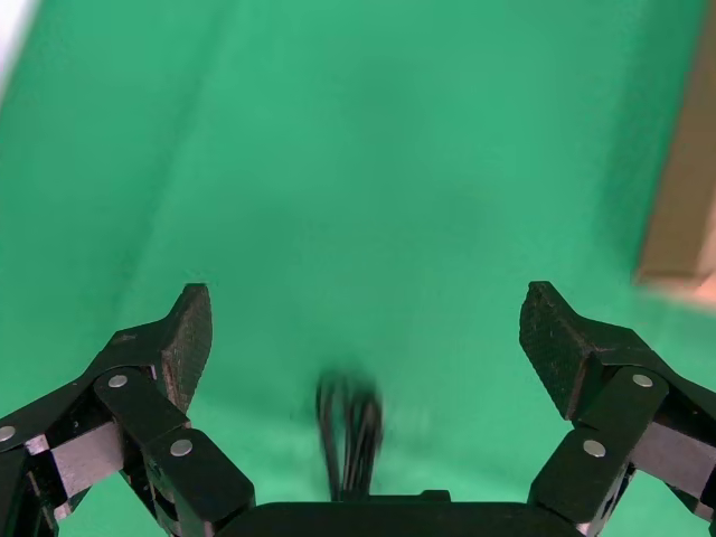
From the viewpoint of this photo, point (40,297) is 24 centimeters away.
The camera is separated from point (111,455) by 10 centimeters.
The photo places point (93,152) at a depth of 24 centimeters.
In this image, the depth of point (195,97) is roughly 25 centimeters.
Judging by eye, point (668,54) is 32 centimeters from the camera.
